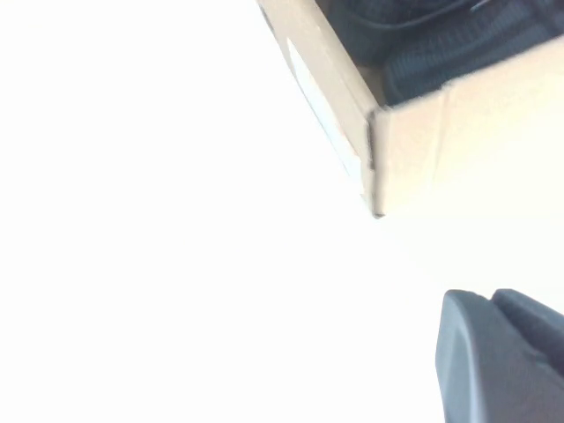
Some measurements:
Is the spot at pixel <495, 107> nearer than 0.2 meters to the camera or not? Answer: no
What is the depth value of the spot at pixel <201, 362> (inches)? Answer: about 13.7 inches
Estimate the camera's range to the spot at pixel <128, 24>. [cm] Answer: about 51.7 centimeters
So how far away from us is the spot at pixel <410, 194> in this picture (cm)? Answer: about 36.1 centimeters
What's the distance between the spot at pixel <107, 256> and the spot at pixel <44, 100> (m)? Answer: about 0.186 meters
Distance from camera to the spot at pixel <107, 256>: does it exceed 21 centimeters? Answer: yes
